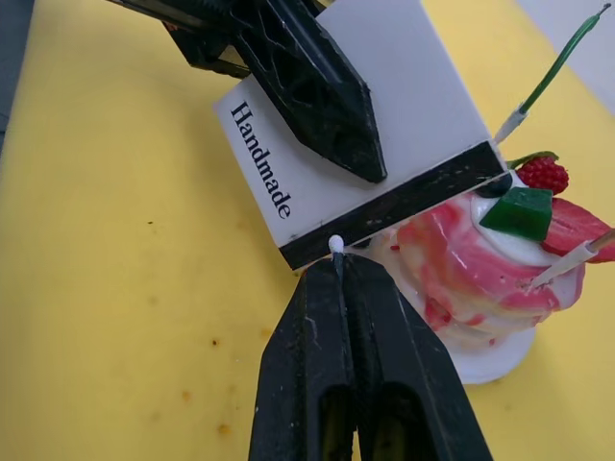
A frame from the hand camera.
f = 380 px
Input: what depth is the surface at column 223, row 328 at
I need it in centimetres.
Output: That's 17.2 cm.
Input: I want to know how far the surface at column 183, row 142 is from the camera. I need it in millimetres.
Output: 221 mm or so.
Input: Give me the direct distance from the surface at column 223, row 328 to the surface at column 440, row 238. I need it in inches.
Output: ~4.1 in
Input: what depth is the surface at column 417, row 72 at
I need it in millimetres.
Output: Close to 112 mm.
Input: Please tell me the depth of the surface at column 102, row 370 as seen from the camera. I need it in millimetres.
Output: Looks like 152 mm.
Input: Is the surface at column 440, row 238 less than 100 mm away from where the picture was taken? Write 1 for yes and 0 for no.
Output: 0
